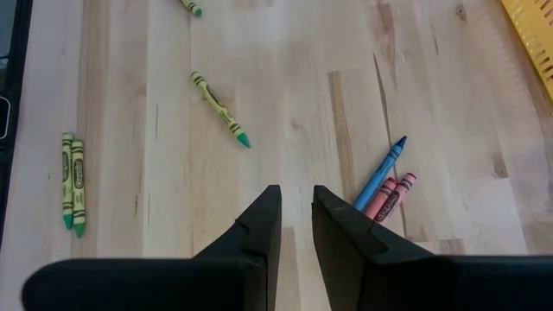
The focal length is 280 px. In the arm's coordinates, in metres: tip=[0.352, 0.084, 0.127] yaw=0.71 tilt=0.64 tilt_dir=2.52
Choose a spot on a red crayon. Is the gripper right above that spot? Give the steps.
Red crayon: pixel (398, 194)
Going straight down, the gripper lands at: (315, 214)
Gap right in the image ≈ 0.068 m
Gap up in the image ≈ 0.014 m
Image right, in the arm's axes = (cos(yaw), sin(yaw)) = (cos(0.71), sin(0.71)) = (0.758, 0.652)
Image up, in the arm's axes = (-sin(yaw), cos(yaw)) = (-0.652, 0.758)
Move = gap right × image right + gap up × image up = 0.068 × (0.758, 0.652) + 0.014 × (-0.652, 0.758) = (0.042, 0.055) m
Goal = tip + move = (0.352, 0.084) + (0.042, 0.055) = (0.394, 0.139) m
Distance to move = √(0.042² + 0.055²) = 0.069 m
Lined up (within 0.02 m)? 0.069 ≥ 0.02, so no
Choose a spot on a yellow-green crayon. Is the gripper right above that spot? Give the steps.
Yellow-green crayon: pixel (200, 82)
Going straight down, the gripper lands at: (315, 214)
Gap right in the image ≈ -0.101 m
Gap up in the image ≈ 0.123 m
Image right, in the arm's axes = (cos(yaw), sin(yaw)) = (cos(0.71), sin(0.71)) = (0.758, 0.652)
Image up, in the arm's axes = (-sin(yaw), cos(yaw)) = (-0.652, 0.758)
Move = gap right × image right + gap up × image up = -0.101 × (0.758, 0.652) + 0.123 × (-0.652, 0.758) = (-0.157, 0.027) m
Goal = tip + move = (0.352, 0.084) + (-0.157, 0.027) = (0.195, 0.111) m
Distance to move = √((-0.157)² + 0.027²) = 0.159 m
Lined up (within 0.02 m)? 0.159 ≥ 0.02, so no
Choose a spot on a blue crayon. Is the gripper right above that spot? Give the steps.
Blue crayon: pixel (364, 199)
Going straight down, the gripper lands at: (315, 214)
Gap right in the image ≈ 0.040 m
Gap up in the image ≈ 0.012 m
Image right, in the arm's axes = (cos(yaw), sin(yaw)) = (cos(0.71), sin(0.71)) = (0.758, 0.652)
Image up, in the arm's axes = (-sin(yaw), cos(yaw)) = (-0.652, 0.758)
Move = gap right × image right + gap up × image up = 0.040 × (0.758, 0.652) + 0.012 × (-0.652, 0.758) = (0.022, 0.035) m
Goal = tip + move = (0.352, 0.084) + (0.022, 0.035) = (0.374, 0.119) m
Distance to move = √(0.022² + 0.035²) = 0.041 m
Lined up (within 0.02 m)? 0.041 ≥ 0.02, so no
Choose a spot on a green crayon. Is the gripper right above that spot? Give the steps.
Green crayon: pixel (67, 137)
Going straight down, the gripper lands at: (315, 214)
Gap right in the image ≈ -0.232 m
Gap up in the image ≈ 0.073 m
Image right, in the arm's axes = (cos(yaw), sin(yaw)) = (cos(0.71), sin(0.71)) = (0.758, 0.652)
Image up, in the arm's axes = (-sin(yaw), cos(yaw)) = (-0.652, 0.758)
Move = gap right × image right + gap up × image up = -0.232 × (0.758, 0.652) + 0.073 × (-0.652, 0.758) = (-0.223, -0.096) m
Goal = tip + move = (0.352, 0.084) + (-0.223, -0.096) = (0.129, -0.012) m
Distance to move = √((-0.223)² + (-0.096)²) = 0.243 m
Lined up (within 0.02 m)? 0.243 ≥ 0.02, so no
